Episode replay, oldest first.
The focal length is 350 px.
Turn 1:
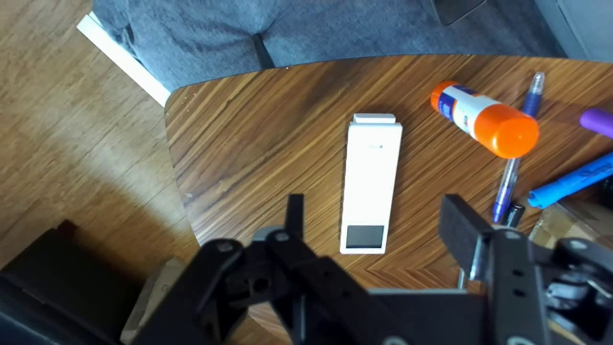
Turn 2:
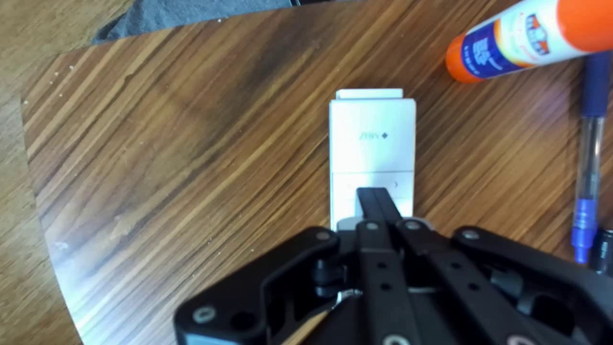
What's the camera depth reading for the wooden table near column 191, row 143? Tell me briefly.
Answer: That's 18.8 cm.
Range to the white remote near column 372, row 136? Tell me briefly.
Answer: That's 17.5 cm.
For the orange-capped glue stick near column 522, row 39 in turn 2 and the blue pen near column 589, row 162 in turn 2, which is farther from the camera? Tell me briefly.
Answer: The blue pen is deeper.
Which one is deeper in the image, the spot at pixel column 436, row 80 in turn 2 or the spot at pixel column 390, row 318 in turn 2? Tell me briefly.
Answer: the spot at pixel column 436, row 80 in turn 2
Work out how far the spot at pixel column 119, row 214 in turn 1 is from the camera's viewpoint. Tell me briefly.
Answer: The depth is 141.8 cm.
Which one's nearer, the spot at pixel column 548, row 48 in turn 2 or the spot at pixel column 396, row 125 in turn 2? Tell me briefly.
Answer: The spot at pixel column 548, row 48 in turn 2 is nearer the lens.
